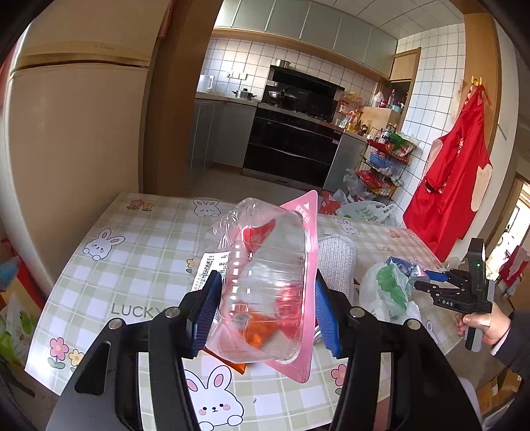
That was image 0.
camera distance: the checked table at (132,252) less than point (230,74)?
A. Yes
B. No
A
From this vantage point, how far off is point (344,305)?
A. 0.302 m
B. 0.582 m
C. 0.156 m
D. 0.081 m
D
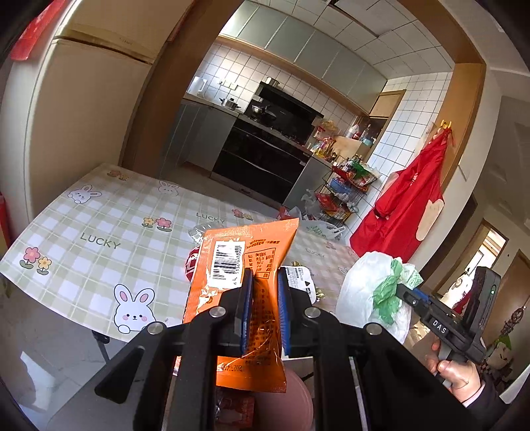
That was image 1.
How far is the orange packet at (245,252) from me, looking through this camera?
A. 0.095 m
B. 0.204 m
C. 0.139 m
C
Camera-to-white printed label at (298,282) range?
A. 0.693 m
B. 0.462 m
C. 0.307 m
B
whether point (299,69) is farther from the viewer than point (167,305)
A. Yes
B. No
A
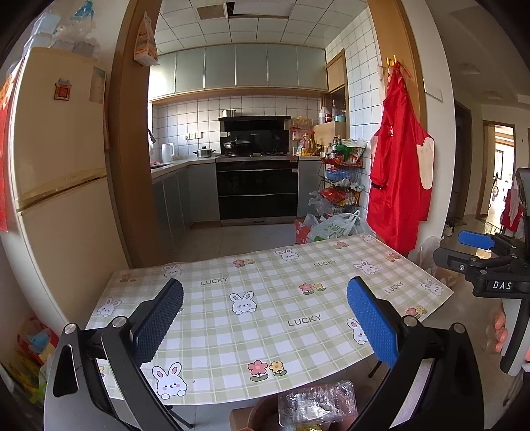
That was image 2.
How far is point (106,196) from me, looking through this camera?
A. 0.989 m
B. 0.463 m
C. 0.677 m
C
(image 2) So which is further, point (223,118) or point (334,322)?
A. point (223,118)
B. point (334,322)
A
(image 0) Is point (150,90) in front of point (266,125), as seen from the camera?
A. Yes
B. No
A
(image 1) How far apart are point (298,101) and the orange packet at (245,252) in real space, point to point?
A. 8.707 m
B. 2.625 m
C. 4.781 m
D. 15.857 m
B
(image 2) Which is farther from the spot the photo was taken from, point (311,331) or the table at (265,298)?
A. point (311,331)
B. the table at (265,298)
B
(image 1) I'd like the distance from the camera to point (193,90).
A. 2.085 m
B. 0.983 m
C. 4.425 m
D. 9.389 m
A
